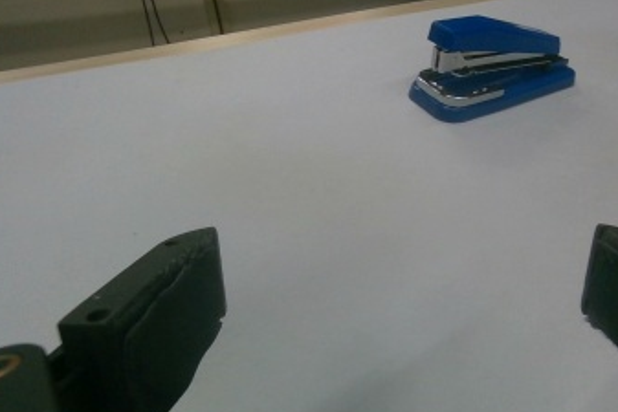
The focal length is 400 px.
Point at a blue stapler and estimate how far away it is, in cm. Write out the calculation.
Location: (499, 66)
Edge pixels: (415, 81), (559, 38)
Apparent span = √((559 - 415)² + (81 - 38)²) = 150 px
True span ≈ 11.6 cm
Distance from the camera = focal length × true span / apparent span = 400 × 11.6 / 150 = 30.9 cm
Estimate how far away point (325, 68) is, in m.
0.340
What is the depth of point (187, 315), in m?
0.077
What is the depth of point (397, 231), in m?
0.201
